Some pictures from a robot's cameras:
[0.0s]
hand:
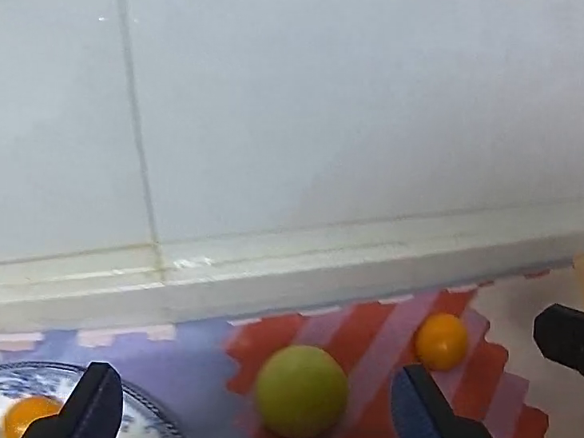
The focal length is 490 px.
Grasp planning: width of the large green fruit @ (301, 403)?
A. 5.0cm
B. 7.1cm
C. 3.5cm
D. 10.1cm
A
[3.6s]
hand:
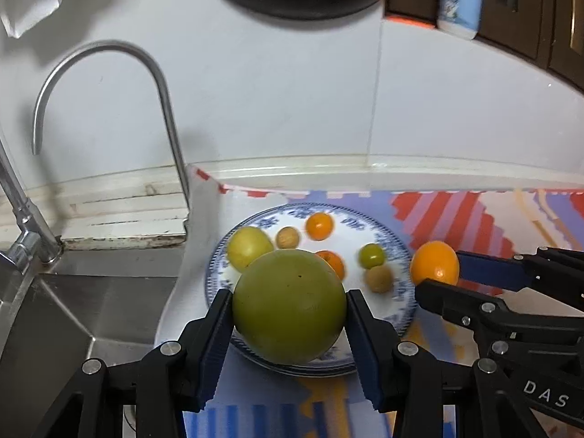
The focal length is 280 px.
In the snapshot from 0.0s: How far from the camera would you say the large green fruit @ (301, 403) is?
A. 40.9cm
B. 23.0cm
B
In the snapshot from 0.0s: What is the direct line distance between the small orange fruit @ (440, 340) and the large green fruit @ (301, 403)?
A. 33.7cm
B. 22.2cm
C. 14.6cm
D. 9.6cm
D
